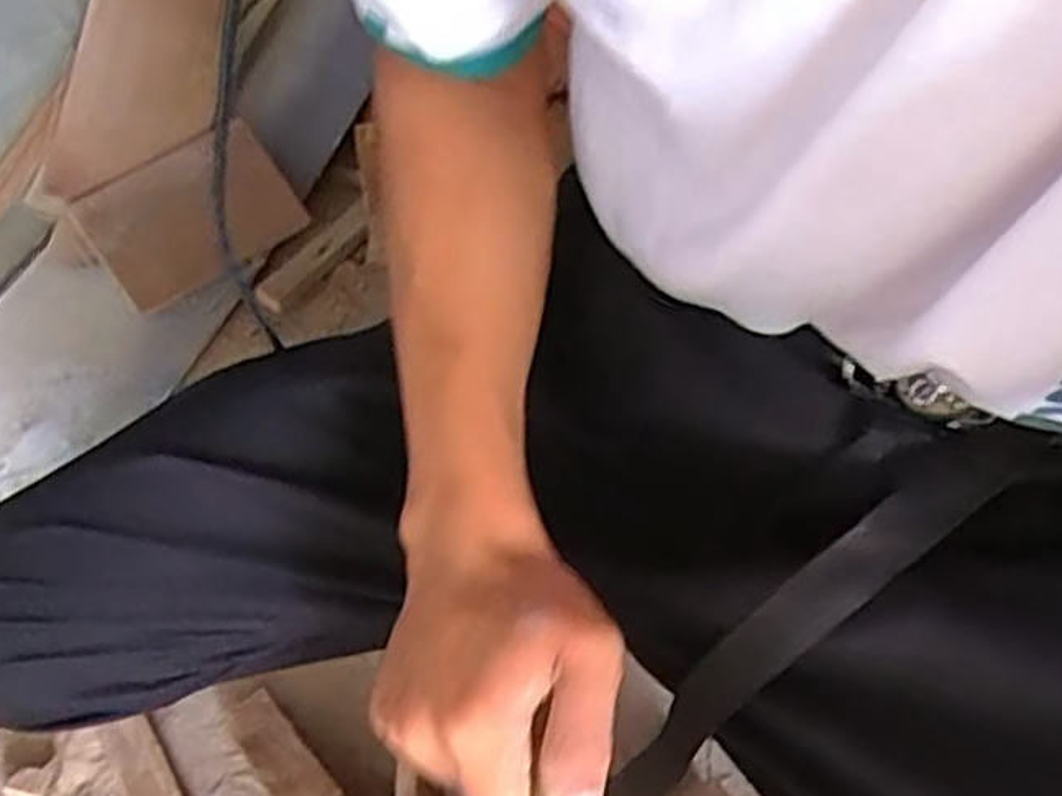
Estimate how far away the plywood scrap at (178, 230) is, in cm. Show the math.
Endpoints: (93, 259), (275, 165)
True span ≈ 21.1 cm
Apparent span = √((275 - 93)² + (259 - 165)²) = 205 px
Focal length ≈ 940 px
Distance from the camera = focal length · true span / apparent span = 940 · 21.1 / 205 = 96.8 cm
